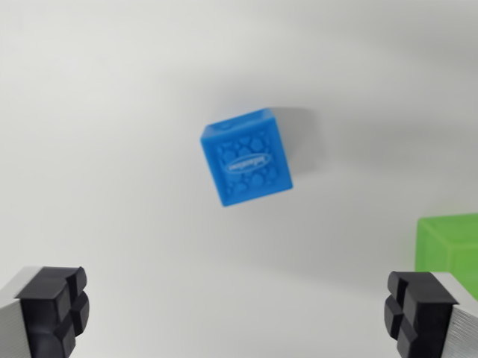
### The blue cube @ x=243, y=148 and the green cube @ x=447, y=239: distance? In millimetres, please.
About 178 mm

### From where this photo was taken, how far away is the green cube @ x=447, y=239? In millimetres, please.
About 299 mm

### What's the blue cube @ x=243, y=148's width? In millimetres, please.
About 52 mm

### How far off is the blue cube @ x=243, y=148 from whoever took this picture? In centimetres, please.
About 26.2 cm

